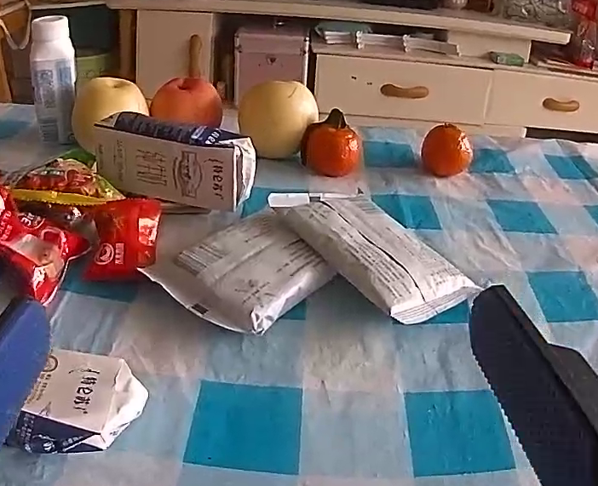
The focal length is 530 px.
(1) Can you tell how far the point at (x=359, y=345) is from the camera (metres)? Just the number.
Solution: 0.310
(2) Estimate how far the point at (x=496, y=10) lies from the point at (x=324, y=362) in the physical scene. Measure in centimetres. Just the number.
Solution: 155.0
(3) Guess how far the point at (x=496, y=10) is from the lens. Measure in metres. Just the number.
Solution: 1.472
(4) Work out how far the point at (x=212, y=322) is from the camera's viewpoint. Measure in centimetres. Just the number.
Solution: 29.6
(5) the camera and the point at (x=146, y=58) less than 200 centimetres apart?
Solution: Yes
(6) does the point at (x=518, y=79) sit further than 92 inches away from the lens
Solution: No
